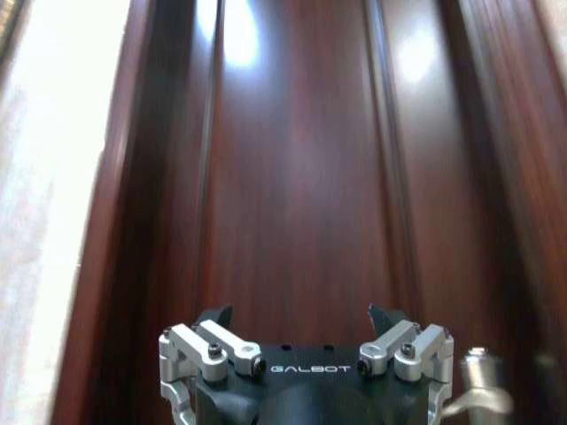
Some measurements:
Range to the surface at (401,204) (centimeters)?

Estimated at 45.8 centimeters.

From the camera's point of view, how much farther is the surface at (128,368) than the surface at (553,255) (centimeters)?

19.2 centimeters, approximately.

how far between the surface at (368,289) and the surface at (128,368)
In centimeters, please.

That's roughly 40.9 centimeters.

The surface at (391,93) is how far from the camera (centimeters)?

Its depth is about 51.5 centimeters.

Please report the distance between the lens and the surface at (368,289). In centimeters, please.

It's about 44.3 centimeters away.

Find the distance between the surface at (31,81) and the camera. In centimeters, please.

I'd say 62.8 centimeters.

